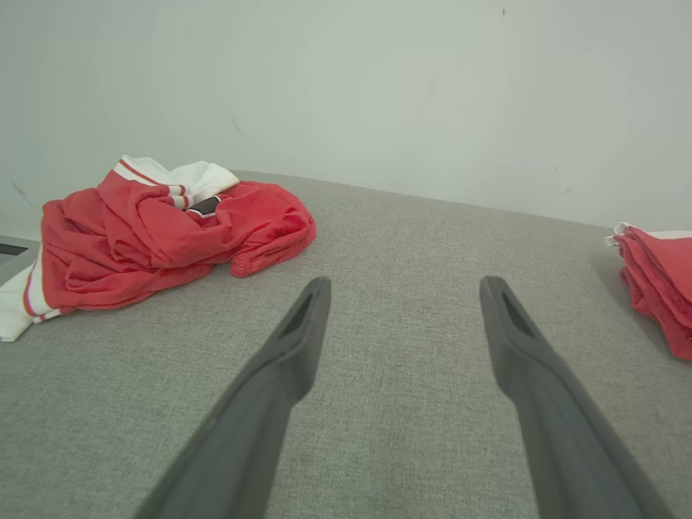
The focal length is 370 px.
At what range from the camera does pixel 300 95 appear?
24.85 inches

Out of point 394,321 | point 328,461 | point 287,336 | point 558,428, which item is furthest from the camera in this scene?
point 394,321

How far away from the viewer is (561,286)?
299 millimetres

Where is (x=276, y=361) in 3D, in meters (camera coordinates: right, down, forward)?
(-0.014, 0.021, 0.079)

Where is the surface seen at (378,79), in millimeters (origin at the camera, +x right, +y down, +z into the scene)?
(54, -285, 595)

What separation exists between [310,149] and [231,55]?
184 millimetres

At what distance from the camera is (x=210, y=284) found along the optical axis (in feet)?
0.946

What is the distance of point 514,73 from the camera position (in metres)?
0.547

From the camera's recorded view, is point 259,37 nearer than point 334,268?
No

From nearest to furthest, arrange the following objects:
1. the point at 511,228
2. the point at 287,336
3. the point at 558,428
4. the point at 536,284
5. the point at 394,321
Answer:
the point at 558,428
the point at 287,336
the point at 394,321
the point at 536,284
the point at 511,228

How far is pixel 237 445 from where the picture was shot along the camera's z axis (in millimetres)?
63

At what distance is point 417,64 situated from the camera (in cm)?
57.3

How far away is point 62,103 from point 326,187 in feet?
1.828

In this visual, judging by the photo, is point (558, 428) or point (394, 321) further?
point (394, 321)

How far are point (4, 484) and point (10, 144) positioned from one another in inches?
32.61

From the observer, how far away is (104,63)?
2.207 ft

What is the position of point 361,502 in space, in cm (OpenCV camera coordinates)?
(0.7, 11.6, 17.0)

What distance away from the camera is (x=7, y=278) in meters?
0.312

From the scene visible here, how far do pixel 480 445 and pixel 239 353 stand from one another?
152 mm

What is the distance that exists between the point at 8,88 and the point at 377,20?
665 mm

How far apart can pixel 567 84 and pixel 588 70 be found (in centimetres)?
3.4

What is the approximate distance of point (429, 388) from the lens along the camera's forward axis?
0.701 feet
